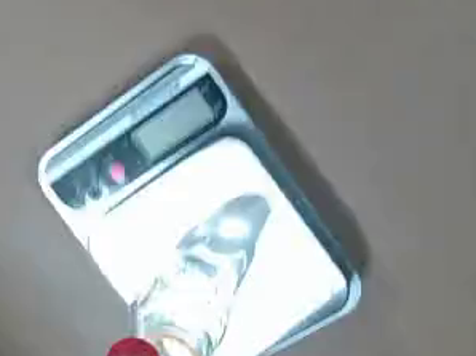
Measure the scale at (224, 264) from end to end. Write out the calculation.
True size ≈ 20.5 cm
Endpoints: (117, 97), (278, 351)
Size in pixels = √((278 − 117)² + (351 − 97)²) = 301 px
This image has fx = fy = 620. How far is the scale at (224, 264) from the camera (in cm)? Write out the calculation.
Depth = focal length × true size / size in pixels = 620 × 20.5 / 301 = 42.2 cm
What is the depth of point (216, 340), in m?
0.397
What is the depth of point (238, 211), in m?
0.399
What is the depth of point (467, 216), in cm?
40.2
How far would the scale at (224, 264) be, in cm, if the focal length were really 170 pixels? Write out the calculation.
Depth = focal length × true size / size in pixels = 170 × 20.5 / 301 = 11.6 cm
